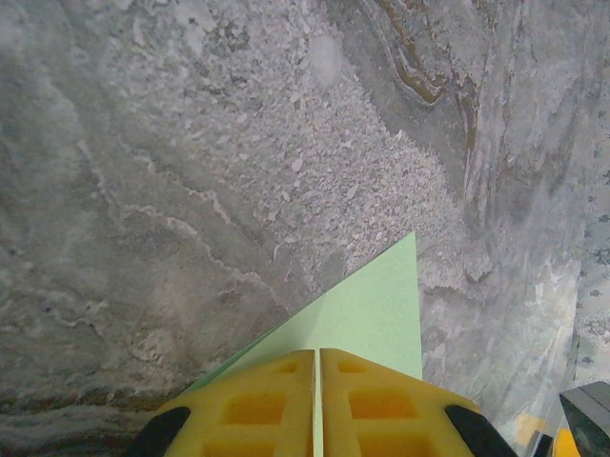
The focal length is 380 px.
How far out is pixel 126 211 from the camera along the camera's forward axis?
0.061 meters

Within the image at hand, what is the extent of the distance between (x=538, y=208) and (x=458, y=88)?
0.170m

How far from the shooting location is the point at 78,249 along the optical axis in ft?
0.185

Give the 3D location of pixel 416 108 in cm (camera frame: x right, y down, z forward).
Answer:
(3.6, -4.1, 12.5)

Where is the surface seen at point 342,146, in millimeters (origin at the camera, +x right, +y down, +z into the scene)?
(9, -22, 99)

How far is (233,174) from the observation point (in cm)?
7.5

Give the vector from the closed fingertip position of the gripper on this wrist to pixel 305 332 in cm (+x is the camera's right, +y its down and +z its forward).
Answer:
(-0.2, -0.8, 0.5)

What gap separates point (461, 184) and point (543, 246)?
0.191 m

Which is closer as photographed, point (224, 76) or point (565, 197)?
point (224, 76)

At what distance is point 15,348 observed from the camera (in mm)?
52

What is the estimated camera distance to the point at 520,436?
0.334 meters

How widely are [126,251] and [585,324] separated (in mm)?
699

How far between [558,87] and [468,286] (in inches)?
7.42

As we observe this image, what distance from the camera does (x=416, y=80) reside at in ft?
0.404

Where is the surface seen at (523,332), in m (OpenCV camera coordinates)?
(0.166, 0.081, 0.288)

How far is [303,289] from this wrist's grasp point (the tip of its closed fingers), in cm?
2.0

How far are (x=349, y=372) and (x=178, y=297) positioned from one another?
38 mm

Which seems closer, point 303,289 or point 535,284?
point 303,289

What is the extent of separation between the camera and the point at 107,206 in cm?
5.9

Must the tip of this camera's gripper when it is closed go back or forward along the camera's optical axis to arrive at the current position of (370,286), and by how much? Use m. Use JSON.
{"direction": "forward", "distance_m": 0.025}

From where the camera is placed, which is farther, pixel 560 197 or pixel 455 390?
pixel 560 197

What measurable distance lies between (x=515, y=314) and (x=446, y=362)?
0.117 metres

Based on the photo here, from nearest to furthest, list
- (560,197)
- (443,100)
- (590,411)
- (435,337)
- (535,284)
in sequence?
1. (443,100)
2. (435,337)
3. (590,411)
4. (535,284)
5. (560,197)

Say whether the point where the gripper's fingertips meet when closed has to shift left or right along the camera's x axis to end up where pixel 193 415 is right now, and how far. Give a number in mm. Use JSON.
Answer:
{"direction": "left", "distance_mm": 20}

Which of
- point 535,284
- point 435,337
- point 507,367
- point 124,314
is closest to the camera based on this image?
point 124,314

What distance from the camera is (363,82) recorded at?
0.103 metres

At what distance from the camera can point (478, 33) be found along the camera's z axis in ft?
0.512
